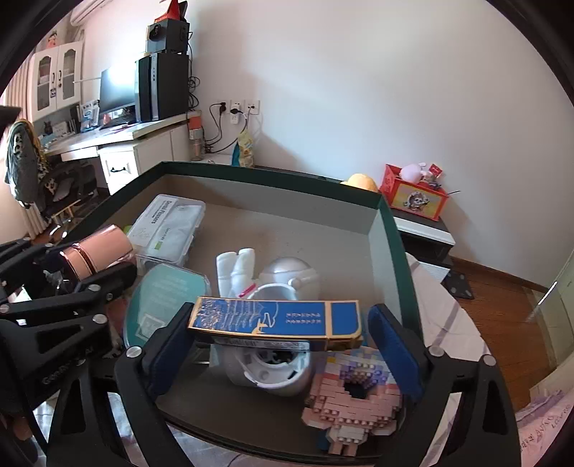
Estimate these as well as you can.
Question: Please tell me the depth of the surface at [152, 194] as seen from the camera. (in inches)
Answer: 9.4 in

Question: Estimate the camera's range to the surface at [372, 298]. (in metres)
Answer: 0.179 m

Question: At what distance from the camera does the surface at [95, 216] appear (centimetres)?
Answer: 16.0 cm

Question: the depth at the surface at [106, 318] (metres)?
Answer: 0.078 m

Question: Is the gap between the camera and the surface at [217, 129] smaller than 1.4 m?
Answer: Yes

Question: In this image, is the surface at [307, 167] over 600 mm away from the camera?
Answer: Yes

